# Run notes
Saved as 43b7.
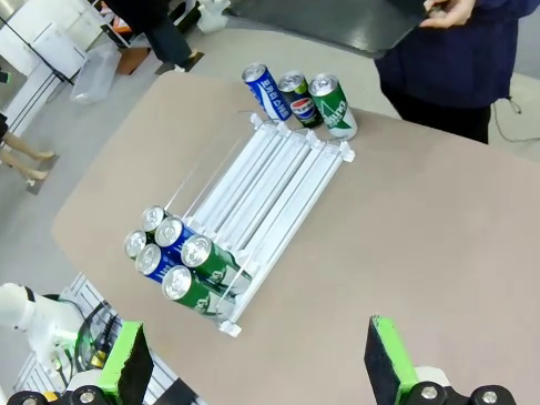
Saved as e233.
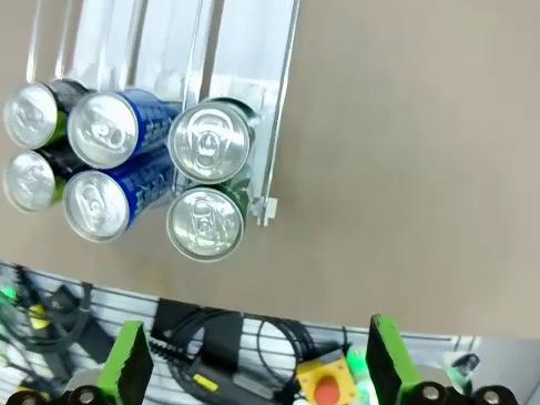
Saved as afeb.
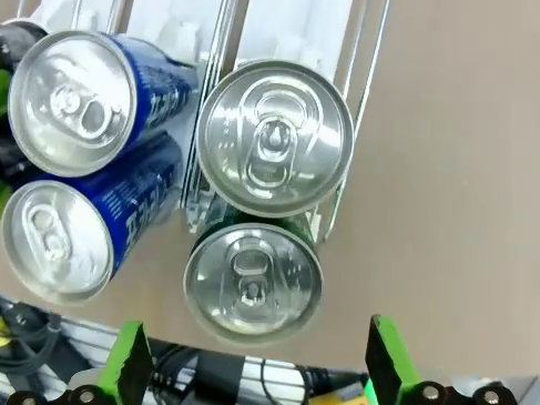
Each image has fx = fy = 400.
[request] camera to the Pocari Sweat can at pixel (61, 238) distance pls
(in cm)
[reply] 13.9
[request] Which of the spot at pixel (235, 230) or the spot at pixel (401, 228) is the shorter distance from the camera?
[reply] spot at pixel (235, 230)
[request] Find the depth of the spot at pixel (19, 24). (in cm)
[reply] 16.4
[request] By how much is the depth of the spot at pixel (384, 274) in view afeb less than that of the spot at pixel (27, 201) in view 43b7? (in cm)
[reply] 267.3
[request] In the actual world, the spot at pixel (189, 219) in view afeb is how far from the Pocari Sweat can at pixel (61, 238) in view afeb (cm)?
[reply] 14.7
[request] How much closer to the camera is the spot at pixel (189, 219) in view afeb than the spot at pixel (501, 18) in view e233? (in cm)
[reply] 5.8
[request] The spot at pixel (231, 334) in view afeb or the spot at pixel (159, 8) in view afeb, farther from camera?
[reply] spot at pixel (159, 8) in view afeb
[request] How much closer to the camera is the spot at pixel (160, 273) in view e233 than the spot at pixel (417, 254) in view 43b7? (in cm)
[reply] 14.8
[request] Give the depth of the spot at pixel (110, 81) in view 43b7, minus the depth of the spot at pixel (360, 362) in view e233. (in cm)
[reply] 247.9
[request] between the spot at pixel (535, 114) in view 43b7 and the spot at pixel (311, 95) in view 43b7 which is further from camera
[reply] spot at pixel (535, 114) in view 43b7
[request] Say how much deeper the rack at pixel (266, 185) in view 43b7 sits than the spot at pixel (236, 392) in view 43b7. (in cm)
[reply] 16.4
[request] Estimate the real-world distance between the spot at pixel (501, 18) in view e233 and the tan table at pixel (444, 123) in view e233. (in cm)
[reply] 13.5
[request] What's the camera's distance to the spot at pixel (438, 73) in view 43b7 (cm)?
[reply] 73.6
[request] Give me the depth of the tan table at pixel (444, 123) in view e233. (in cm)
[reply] 37.5
